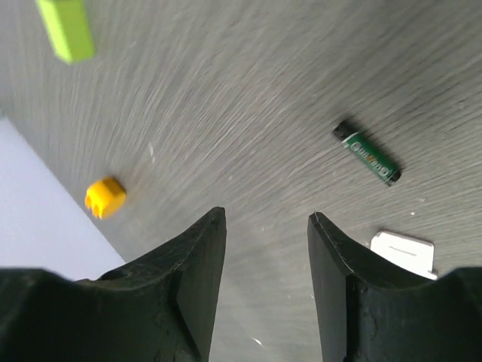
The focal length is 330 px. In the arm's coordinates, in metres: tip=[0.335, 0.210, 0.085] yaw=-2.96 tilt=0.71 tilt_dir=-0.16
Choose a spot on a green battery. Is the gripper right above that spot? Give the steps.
Green battery: at (356, 143)
Going straight down, the gripper lands at: (342, 154)
Error right in the image ≈ 0.010 m
Error up in the image ≈ 0.015 m
Image right, in the arm's axes = (cos(yaw), sin(yaw)) = (cos(-2.96), sin(-2.96)) = (-0.984, -0.181)
Image up, in the arm's axes = (-sin(yaw), cos(yaw)) = (0.181, -0.984)
Move = error right · image right + error up · image up = 0.010 · (-0.984, -0.181) + 0.015 · (0.181, -0.984) = (-0.007, -0.017) m
New position = tip + move = (0.335, 0.210) + (-0.007, -0.017) = (0.328, 0.193) m
Distance to move = √((-0.007)² + (-0.017)²) = 0.018 m
Lined up (within 0.02 m)? 0.018 < 0.02, so yes
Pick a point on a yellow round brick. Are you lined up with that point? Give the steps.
Yellow round brick: at (105, 195)
Going straight down, the gripper lands at: (342, 154)
Error right in the image ≈ -0.306 m
Error up in the image ≈ -0.173 m
Image right, in the arm's axes = (cos(yaw), sin(yaw)) = (cos(-2.96), sin(-2.96)) = (-0.984, -0.181)
Image up, in the arm's axes = (-sin(yaw), cos(yaw)) = (0.181, -0.984)
Move = error right · image right + error up · image up = -0.306 · (-0.984, -0.181) + (-0.173) · (0.181, -0.984) = (0.270, 0.226) m
New position = tip + move = (0.335, 0.210) + (0.270, 0.226) = (0.605, 0.436) m
Distance to move = √(0.270² + 0.226²) = 0.352 m
Lined up (within 0.02 m)? 0.352 ≥ 0.02, so no
